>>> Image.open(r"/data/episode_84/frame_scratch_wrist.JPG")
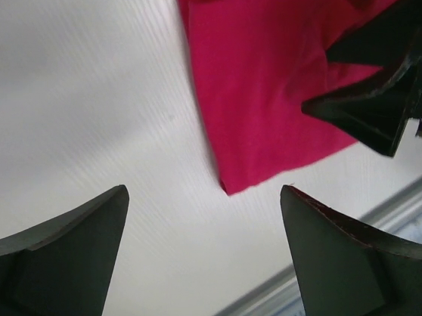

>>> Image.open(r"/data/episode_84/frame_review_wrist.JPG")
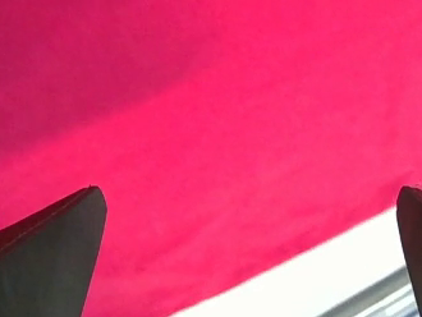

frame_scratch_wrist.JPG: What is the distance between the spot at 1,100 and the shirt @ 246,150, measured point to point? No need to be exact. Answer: 20 centimeters
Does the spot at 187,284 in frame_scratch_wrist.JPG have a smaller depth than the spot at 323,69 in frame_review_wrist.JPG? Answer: nope
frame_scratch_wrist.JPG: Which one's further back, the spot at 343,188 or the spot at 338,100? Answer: the spot at 343,188
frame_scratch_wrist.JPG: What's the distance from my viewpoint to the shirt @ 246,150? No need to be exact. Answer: 28 centimeters
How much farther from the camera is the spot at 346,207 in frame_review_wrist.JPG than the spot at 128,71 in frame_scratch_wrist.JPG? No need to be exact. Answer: 10 centimeters
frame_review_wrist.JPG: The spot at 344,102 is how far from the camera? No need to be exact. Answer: 25 centimeters
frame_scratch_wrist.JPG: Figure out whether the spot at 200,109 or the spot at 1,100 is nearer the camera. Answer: the spot at 1,100
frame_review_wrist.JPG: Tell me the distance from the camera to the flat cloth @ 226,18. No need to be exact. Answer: 19 centimeters
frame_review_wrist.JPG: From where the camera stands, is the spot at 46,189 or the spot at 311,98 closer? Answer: the spot at 46,189
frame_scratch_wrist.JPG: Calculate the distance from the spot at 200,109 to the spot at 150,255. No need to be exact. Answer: 17 centimeters
